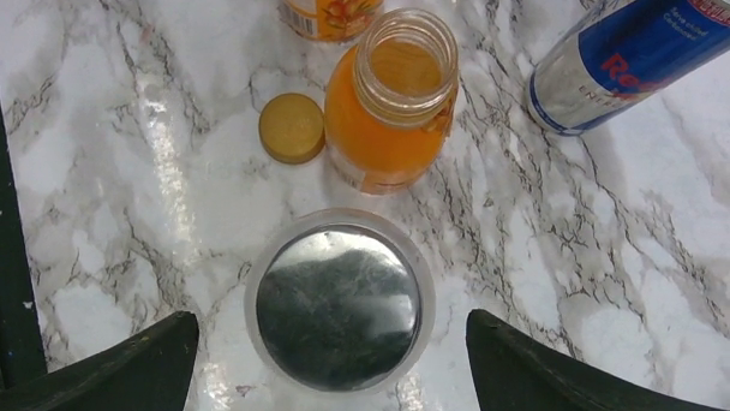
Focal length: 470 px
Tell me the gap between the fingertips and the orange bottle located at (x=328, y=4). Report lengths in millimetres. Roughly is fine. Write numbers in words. one hundred eighty-one millimetres
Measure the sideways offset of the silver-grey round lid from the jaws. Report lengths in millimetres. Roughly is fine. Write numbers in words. three millimetres right
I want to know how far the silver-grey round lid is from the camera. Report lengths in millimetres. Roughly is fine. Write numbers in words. one hundred forty-five millimetres
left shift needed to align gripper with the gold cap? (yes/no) yes
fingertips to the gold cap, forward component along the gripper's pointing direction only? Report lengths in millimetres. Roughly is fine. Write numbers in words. one hundred fifty-three millimetres
